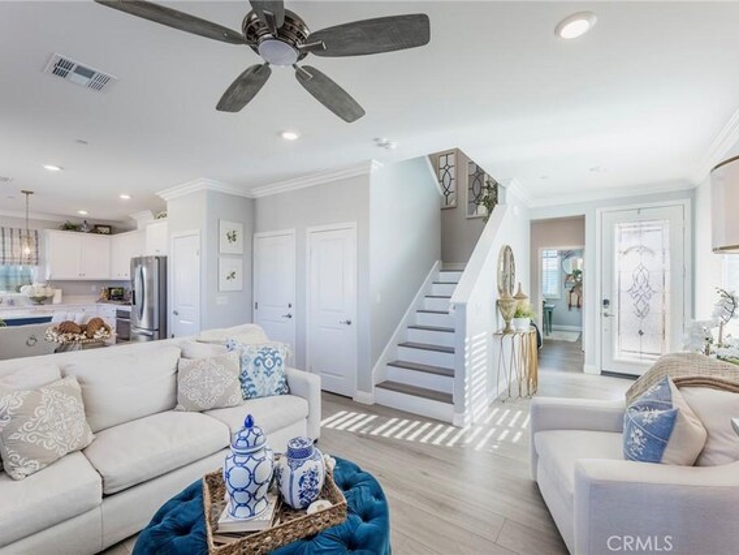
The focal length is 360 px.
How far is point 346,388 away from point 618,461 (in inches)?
119

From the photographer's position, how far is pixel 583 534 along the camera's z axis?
4.61 ft

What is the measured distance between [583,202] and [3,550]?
20.4ft

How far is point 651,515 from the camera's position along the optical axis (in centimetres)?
134

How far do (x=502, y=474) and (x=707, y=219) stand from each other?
3771 mm

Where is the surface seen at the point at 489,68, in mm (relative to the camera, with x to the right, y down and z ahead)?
(719, -1242, 2095)

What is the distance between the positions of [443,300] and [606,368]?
8.25 ft

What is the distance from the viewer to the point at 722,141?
9.84 ft

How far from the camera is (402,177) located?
15.1ft

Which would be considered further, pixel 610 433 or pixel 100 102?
pixel 100 102

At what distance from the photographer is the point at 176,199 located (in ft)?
17.1

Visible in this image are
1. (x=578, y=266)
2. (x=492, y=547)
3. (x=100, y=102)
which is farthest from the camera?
(x=578, y=266)

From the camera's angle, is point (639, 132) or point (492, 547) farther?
point (639, 132)

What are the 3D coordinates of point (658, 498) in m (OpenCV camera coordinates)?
(1.11, 0.85, 1.34)

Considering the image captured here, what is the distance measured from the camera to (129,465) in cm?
183

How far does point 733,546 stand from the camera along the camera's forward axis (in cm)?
127

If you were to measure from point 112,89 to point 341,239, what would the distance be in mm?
2405

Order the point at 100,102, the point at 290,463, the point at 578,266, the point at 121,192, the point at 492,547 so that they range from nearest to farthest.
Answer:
the point at 290,463
the point at 492,547
the point at 100,102
the point at 121,192
the point at 578,266

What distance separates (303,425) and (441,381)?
1556mm

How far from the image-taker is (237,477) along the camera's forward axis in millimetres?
1272

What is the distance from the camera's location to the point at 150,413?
2.39m

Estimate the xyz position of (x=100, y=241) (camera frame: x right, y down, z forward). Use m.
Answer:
(-5.39, -0.72, 7.28)

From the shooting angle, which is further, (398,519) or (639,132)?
(639,132)
